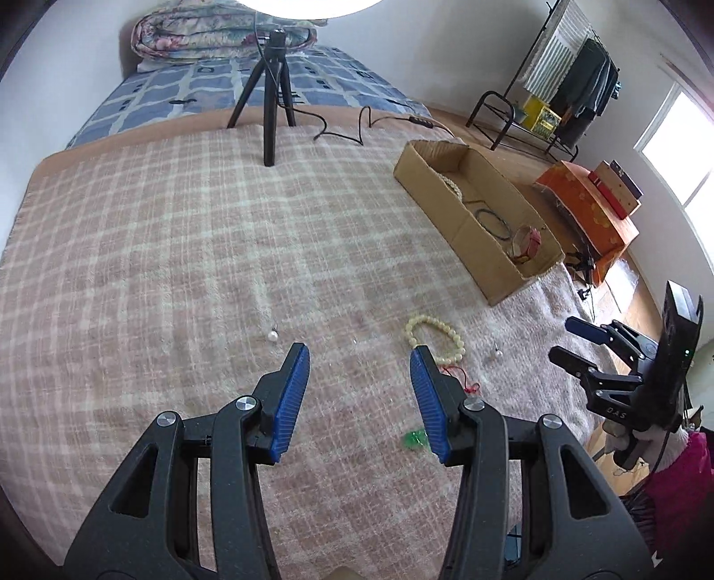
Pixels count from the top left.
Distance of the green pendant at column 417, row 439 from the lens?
Approximately 20.7 cm
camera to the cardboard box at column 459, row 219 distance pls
Approximately 31.6 cm
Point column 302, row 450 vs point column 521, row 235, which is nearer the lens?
Point column 302, row 450
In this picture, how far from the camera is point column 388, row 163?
Approximately 42.7 cm
